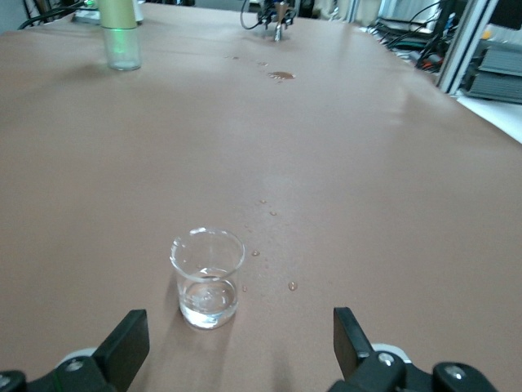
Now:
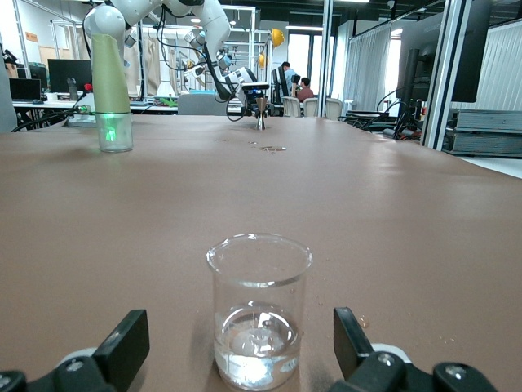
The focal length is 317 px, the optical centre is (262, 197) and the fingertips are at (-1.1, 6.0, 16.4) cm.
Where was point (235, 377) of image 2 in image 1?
[191, 320]
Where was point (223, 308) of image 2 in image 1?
[182, 282]
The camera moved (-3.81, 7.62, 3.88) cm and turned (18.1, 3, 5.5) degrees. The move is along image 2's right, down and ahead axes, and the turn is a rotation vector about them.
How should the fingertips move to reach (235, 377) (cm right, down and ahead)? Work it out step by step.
Match in image 1: (191, 320)
Lens distortion: small
Without the rotation = (191, 320) rotated by (-18.1, -3, -5.5) degrees = (177, 469)
Shift in y = 469 - 377 = 92 px
Pixels from centre = 469 - 197 = 272 px
Depth = (focal length · move down - pixels from centre · move ahead) / shift = (317 · 7.62 - 272 · 3.88) / 92 = (2415.54 - 1055.36) / 92 = 1360.18 / 92 = 14.8 cm
Right of the camera = (x - centre x) · depth / focal length = (235 - 262) · 14.8 / 317 = -1.3 cm
Down from the camera = (y - centre y) · depth / focal length = (377 - 197) · 14.8 / 317 = 8.4 cm
Offset = (right, down, depth) - fingertips = (-1.3, 8.4, 14.8) - (-1.1, 6.0, 16.4) = (-0.2, 2.4, -1.6) cm
Between the fingers? no
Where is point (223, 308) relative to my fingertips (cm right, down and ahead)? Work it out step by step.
Match in image 1: (182, 282)
Lens distortion: small
Without the rotation = (182, 282) rotated by (-18.1, -3, -5.5) degrees = (165, 416)
Shift in y = 416 - 308 = 108 px
Pixels from centre = 416 - 197 = 219 px
Depth = (focal length · move down - pixels from centre · move ahead) / shift = (317 · 7.62 - 219 · 3.88) / 108 = (2415.54 - 849.72) / 108 = 1565.82 / 108 = 14.5 cm
Right of the camera = (x - centre x) · depth / focal length = (223 - 262) · 14.5 / 317 = -1.8 cm
Down from the camera = (y - centre y) · depth / focal length = (308 - 197) · 14.5 / 317 = 5.1 cm
Offset = (right, down, depth) - fingertips = (-1.8, 5.1, 14.5) - (-1.1, 6.0, 16.4) = (-0.7, -0.9, -1.9) cm
Between the fingers? maybe
